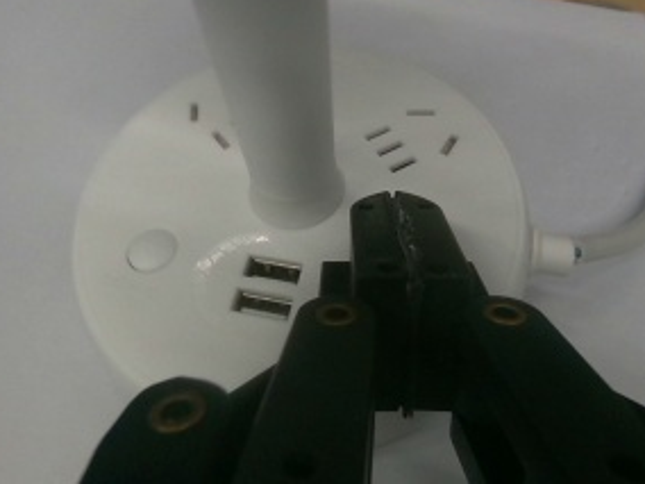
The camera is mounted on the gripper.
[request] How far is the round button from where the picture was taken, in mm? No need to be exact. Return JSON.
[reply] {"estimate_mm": 119}
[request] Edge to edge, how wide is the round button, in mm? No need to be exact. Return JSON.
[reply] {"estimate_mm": 12}
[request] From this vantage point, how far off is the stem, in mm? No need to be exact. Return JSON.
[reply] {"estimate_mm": 84}
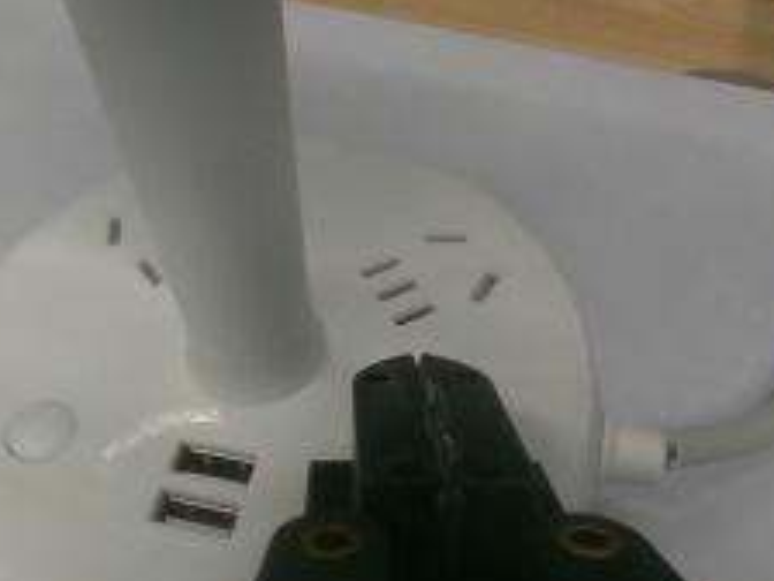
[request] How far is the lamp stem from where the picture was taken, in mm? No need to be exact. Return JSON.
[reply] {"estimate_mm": 90}
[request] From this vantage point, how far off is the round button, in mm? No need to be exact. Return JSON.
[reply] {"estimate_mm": 124}
